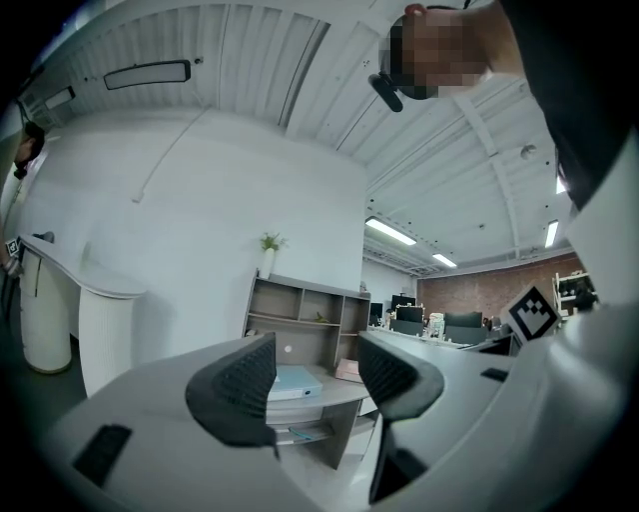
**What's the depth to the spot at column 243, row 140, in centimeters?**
110.6 cm

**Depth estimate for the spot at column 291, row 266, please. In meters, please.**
1.074 m

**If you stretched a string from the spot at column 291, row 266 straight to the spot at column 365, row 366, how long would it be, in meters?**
1.003 m

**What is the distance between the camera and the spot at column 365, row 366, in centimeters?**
9.7 cm

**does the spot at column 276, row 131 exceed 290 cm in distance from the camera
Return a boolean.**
false

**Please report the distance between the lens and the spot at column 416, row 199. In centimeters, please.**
204.3 cm

